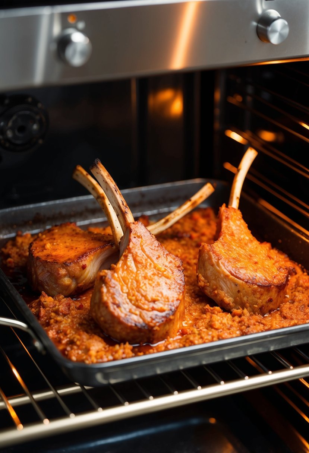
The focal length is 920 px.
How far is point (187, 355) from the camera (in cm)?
104.3
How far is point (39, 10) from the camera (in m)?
0.957
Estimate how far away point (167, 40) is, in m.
1.021
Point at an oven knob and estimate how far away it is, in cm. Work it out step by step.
Position in the image: (74, 47)
Opposite edges: (67, 29), (81, 65)
Apparent span = sqrt((81 - 67)^2 + (65 - 29)^2) = 39 px
Real span ≈ 4.2 cm
Distance from the camera = focal length * real span / apparent span = 920 * 4.2 / 39 = 99.1 cm
